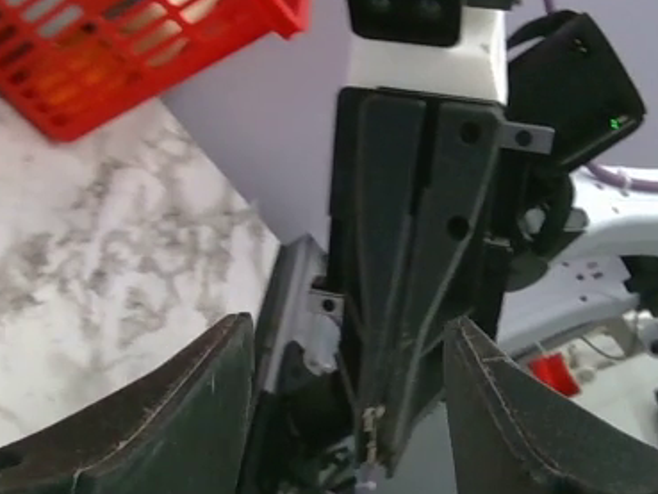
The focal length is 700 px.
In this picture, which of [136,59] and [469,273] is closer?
[469,273]

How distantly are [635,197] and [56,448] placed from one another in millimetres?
450

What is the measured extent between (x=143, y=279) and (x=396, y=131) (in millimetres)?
408

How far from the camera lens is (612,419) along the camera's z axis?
9.548ft

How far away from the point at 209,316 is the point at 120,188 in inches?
5.55

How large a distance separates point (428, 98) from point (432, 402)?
10.9 cm

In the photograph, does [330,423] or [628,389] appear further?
[628,389]

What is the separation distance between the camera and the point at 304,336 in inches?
30.69

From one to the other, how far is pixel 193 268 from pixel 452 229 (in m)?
0.470

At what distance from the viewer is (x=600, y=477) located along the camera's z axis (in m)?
0.065

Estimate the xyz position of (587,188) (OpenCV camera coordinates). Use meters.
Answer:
(0.164, -0.037, 0.432)

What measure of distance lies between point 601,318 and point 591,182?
195 millimetres

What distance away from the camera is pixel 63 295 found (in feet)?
1.682

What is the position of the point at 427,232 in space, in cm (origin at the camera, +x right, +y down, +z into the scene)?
(3.3, -0.5, 23.3)

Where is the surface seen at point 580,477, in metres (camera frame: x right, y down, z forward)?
(0.024, 0.022, 0.065)

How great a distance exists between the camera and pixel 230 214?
794 mm

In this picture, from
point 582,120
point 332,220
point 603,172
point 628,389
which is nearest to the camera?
point 332,220

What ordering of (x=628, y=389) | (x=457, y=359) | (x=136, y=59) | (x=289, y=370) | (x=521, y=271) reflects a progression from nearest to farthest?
1. (x=457, y=359)
2. (x=521, y=271)
3. (x=136, y=59)
4. (x=289, y=370)
5. (x=628, y=389)

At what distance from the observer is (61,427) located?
9.2 cm

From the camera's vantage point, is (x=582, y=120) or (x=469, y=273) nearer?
(x=469, y=273)

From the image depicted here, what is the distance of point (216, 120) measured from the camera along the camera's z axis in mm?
862

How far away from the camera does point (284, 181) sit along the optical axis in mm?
897

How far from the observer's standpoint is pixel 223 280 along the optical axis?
0.707 m
